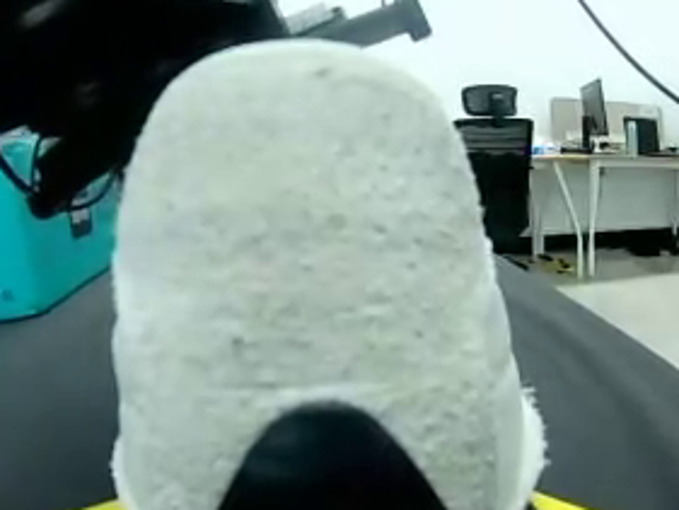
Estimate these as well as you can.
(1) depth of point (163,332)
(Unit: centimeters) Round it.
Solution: 6
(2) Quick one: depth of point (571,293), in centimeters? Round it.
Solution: 254
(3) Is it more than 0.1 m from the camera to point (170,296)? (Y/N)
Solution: N
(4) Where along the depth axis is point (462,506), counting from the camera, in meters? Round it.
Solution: 0.06
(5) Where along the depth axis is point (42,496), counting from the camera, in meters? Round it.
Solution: 0.15
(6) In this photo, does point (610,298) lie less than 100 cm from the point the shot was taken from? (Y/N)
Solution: N
